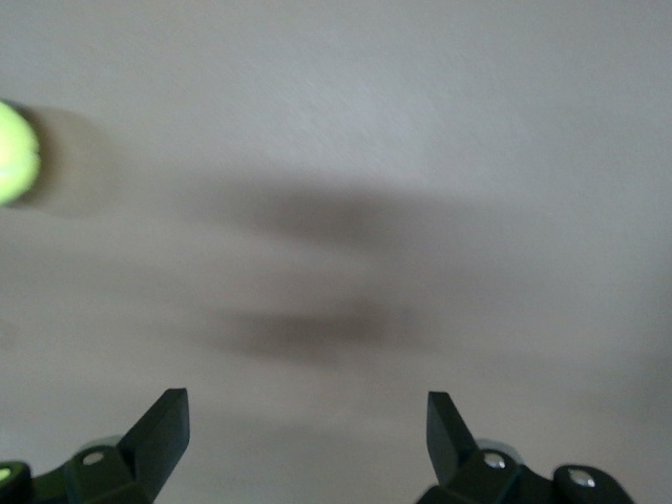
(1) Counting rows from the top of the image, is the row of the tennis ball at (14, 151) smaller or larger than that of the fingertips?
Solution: The row number is smaller for the tennis ball at (14, 151).
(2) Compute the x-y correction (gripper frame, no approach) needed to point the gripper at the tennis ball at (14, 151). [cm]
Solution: The gripper should go 17.9 cm to the left and 11.0 cm up.
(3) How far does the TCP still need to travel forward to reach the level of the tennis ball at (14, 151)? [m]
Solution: It's 0.088 m.
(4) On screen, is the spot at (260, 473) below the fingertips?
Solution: Yes.
